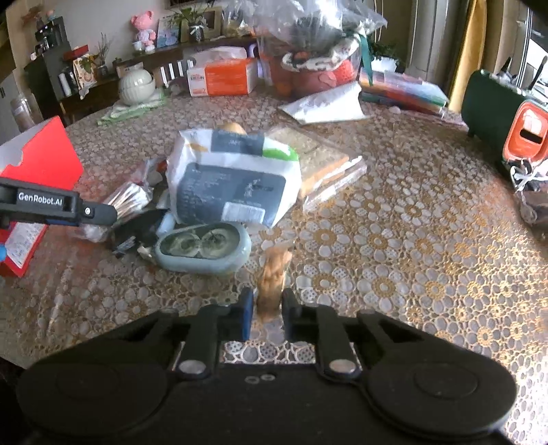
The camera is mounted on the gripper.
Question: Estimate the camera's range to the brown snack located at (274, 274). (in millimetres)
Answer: Depth: 148mm.

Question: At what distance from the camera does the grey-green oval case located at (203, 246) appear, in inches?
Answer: Close to 7.9in.

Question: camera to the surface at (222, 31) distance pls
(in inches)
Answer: Roughly 53.3in.

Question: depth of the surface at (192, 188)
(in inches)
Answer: 8.2in, roughly.

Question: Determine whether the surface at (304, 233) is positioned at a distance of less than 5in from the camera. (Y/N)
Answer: N

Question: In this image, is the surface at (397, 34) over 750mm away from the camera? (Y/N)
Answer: Y

